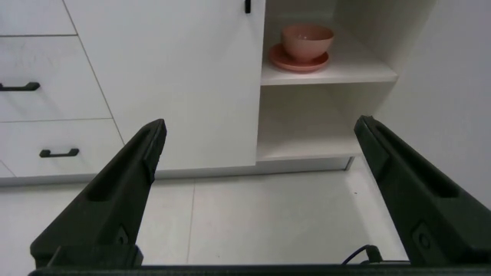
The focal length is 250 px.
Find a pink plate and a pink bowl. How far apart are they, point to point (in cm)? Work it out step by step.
Pink plate: pixel (280, 58), depth ~ 68.8 cm
Pink bowl: pixel (311, 48), depth ~ 64.8 cm
Offset across the image ~ 7.5 cm
Depth offset = 68.8 - 64.8 = 4.0 cm
Distance = sqrt(offset across the image**2 + depth offset**2) = sqrt(7.5**2 + 4.0**2) = 8.5 cm
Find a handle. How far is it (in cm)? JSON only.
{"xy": [44, 154], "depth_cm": 70.0}
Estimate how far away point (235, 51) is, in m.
0.56
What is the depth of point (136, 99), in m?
0.62
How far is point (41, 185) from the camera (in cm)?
85.4
